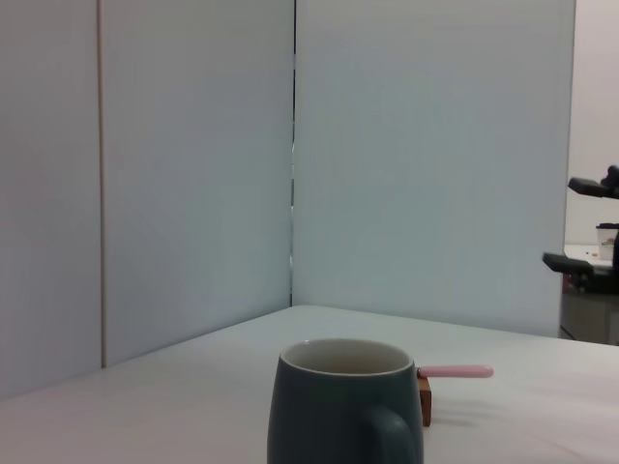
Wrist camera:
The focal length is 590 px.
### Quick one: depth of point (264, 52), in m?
0.86 m

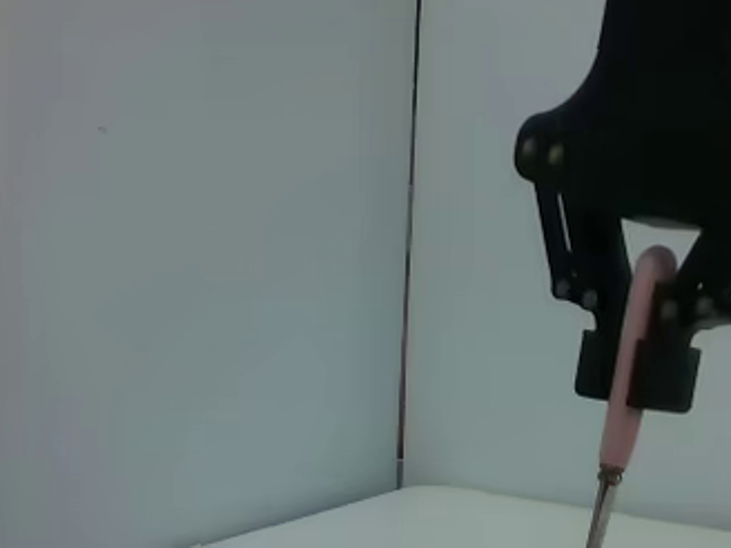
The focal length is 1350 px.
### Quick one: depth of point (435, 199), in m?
0.94 m

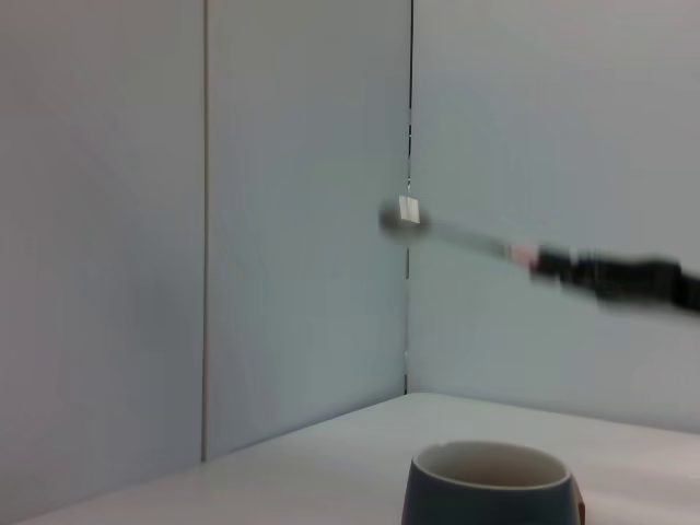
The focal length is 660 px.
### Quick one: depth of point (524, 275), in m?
0.87 m

